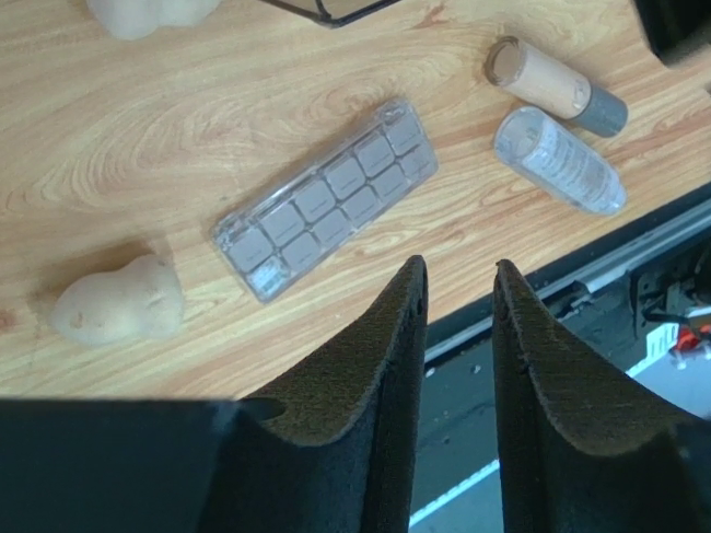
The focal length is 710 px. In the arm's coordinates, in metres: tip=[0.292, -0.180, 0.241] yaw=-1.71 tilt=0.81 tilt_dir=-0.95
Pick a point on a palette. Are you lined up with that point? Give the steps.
Palette: at (325, 198)
Spot straight below the gripper: (155, 81)
Offset right in the image ≈ 0.077 m
Offset up in the image ≈ -0.072 m
Image right, in the arm's axes = (cos(yaw), sin(yaw)) = (cos(-1.71), sin(-1.71)) = (-0.139, -0.990)
Image up, in the arm's axes = (-sin(yaw), cos(yaw)) = (0.990, -0.139)
Move = offset right * image right + offset up * image up = 0.077 * (-0.139, -0.990) + (-0.072) * (0.990, -0.139) = (-0.082, -0.066) m
New position = tip + move = (0.292, -0.180) + (-0.082, -0.066) = (0.210, -0.246) m
Distance to move = sqrt((-0.082)^2 + (-0.066)^2) = 0.105 m
Lined up (within 0.02 m)? 0.105 >= 0.02, so no
